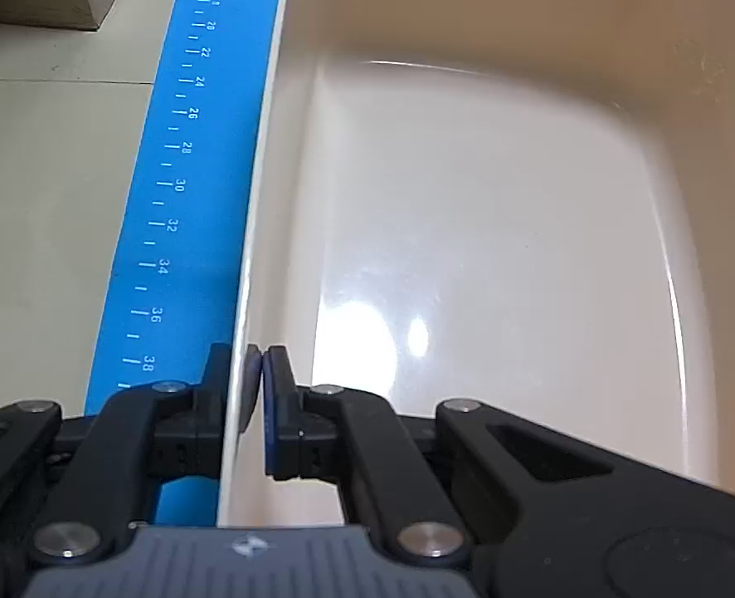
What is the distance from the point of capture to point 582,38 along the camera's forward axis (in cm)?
27.3

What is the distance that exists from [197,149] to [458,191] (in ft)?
0.391

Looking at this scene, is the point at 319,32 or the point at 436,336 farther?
the point at 319,32

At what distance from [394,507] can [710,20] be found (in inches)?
10.70

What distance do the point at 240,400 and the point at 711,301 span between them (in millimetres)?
228

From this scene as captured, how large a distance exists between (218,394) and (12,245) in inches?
29.13

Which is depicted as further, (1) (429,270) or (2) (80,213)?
(2) (80,213)

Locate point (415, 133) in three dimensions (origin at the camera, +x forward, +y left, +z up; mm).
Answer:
(274, -23, 74)

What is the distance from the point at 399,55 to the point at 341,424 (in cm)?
23.4

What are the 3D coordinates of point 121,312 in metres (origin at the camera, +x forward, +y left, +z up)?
(0.235, 0.098, -0.007)

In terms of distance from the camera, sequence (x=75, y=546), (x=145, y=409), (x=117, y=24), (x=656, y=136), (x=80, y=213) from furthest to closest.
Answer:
(x=117, y=24), (x=80, y=213), (x=656, y=136), (x=145, y=409), (x=75, y=546)

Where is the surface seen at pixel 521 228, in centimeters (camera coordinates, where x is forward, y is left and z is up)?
(26.3, -6.8, 2.9)

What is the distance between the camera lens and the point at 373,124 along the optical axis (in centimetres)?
27.3

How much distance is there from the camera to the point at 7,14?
819 millimetres

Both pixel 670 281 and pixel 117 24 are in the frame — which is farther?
pixel 117 24

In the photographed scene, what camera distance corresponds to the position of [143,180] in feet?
0.849

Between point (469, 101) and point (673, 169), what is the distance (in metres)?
0.110

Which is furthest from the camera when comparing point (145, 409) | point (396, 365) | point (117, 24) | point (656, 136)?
point (117, 24)

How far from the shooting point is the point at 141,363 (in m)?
0.228

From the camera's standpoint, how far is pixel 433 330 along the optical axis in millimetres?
237

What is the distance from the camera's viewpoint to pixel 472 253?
0.836 ft

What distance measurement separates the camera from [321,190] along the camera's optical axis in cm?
25.4

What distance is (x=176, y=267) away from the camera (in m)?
0.246
